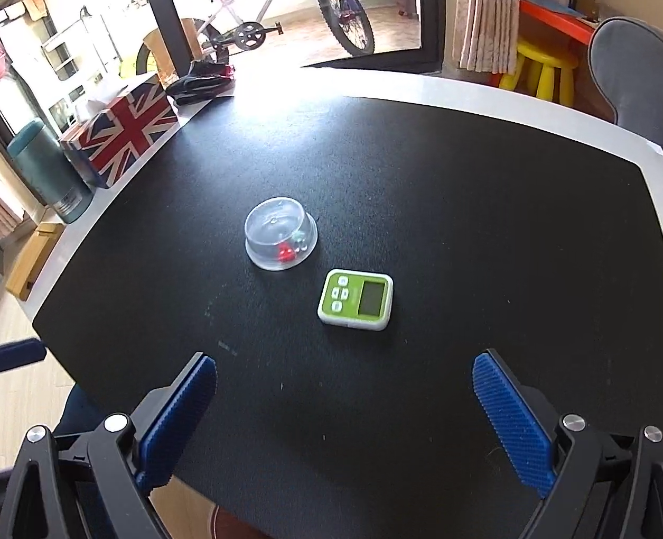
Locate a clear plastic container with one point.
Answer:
[281, 242]

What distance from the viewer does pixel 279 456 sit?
17.3cm

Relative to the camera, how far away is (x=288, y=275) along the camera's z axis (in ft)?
0.804

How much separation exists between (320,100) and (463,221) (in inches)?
10.43

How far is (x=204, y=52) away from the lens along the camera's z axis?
47.57 inches

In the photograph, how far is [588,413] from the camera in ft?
0.481

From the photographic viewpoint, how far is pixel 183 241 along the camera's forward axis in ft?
0.936

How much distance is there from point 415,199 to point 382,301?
0.105 m

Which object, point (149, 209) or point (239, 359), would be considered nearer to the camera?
point (239, 359)

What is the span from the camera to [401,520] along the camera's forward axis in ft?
0.461

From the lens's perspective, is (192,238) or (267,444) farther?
(192,238)

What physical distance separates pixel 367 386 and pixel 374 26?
239.4 cm

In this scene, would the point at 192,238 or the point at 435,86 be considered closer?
the point at 192,238

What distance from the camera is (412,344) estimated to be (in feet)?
0.656

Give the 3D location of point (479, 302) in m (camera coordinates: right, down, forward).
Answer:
(0.102, 0.023, 0.207)

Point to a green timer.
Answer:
[355, 300]

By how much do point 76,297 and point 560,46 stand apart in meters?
1.725

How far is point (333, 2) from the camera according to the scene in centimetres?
114.3

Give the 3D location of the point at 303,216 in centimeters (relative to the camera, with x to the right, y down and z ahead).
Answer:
(-2.1, -4.0, 24.1)
